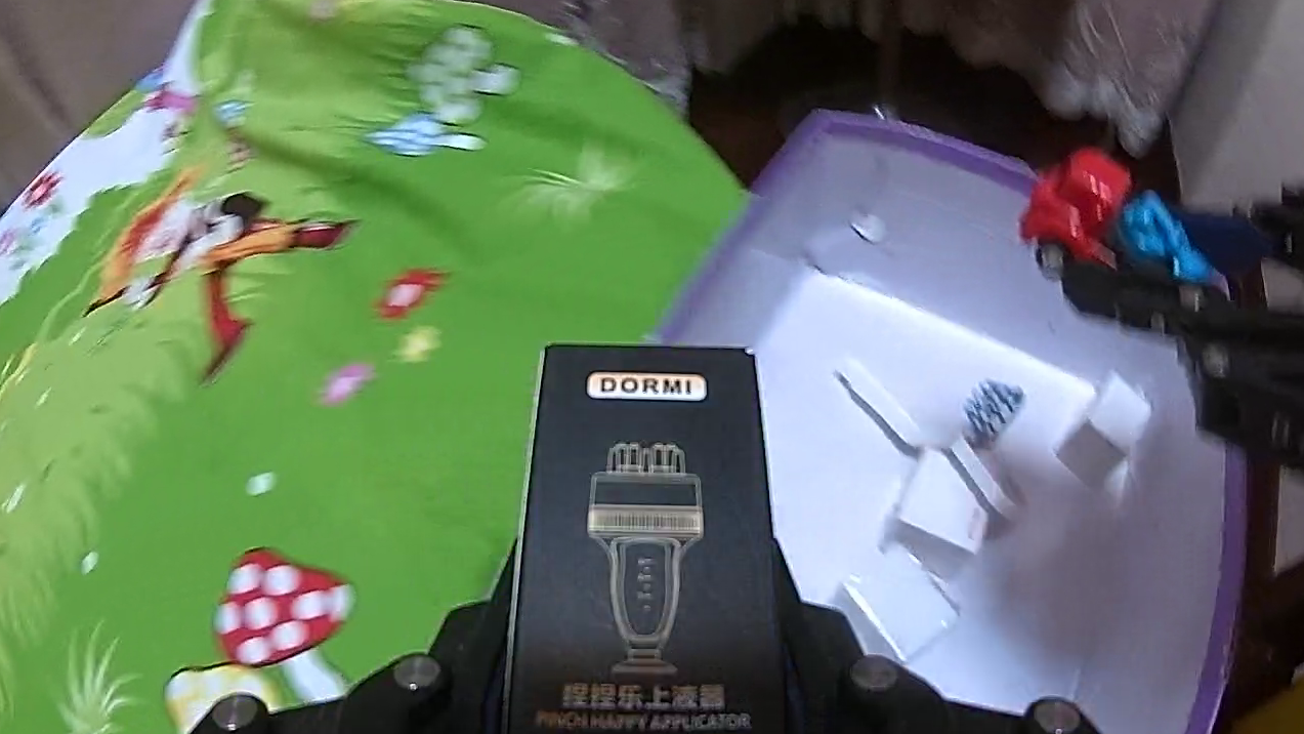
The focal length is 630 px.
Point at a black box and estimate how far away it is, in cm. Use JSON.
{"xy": [646, 664], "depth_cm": 8.0}
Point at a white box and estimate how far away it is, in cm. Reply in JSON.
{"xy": [1101, 442], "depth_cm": 27.3}
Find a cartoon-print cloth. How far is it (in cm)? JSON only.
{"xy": [242, 350], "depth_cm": 27.3}
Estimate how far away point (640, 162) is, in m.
0.301
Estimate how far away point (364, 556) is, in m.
0.210
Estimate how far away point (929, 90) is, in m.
1.316
